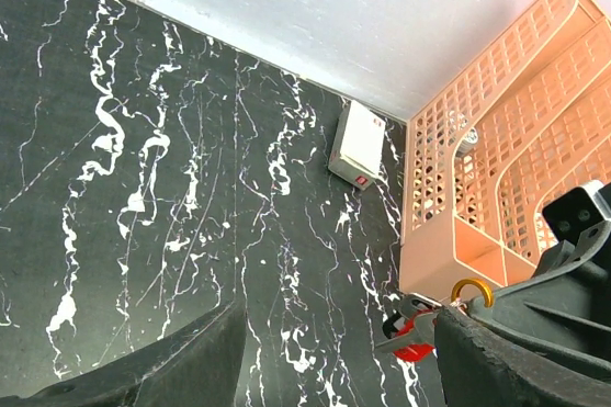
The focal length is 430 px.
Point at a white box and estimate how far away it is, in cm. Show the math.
Pixel: (357, 151)
Opposite edges: (334, 139), (381, 151)
Size in pixels = sqrt((381 - 334)^2 + (151 - 139)^2) = 49 px
Actual size: about 6.2 cm
Depth = focal length * actual size / size in pixels = 430 * 6.2 / 49 = 54.4 cm
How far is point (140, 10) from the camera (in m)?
0.461
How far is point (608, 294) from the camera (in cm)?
23.6
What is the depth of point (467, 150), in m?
0.635
